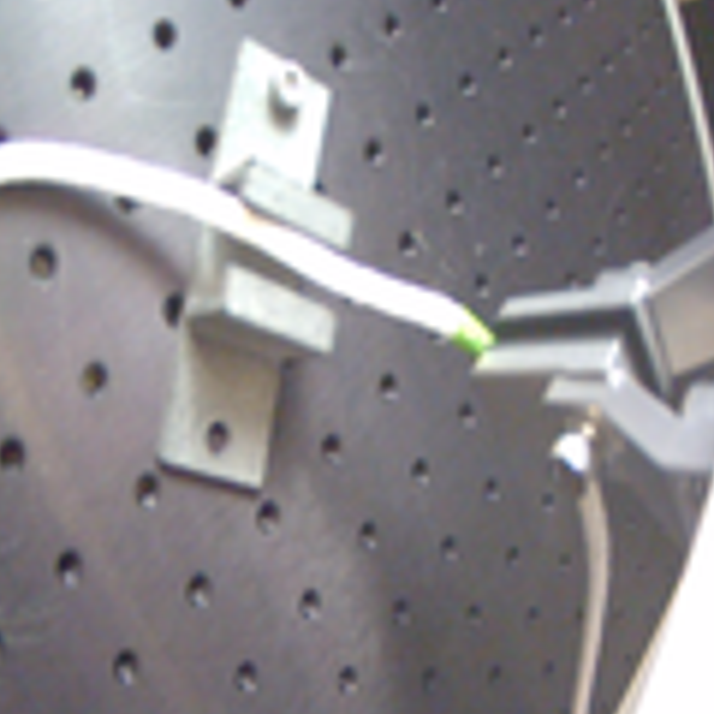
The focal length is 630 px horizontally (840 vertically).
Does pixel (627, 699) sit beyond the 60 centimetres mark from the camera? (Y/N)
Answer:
N
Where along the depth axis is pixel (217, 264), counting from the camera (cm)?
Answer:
about 14.8 centimetres
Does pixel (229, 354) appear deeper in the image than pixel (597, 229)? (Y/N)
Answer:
N
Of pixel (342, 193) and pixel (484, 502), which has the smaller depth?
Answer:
pixel (342, 193)
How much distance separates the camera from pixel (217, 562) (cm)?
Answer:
about 15.9 centimetres
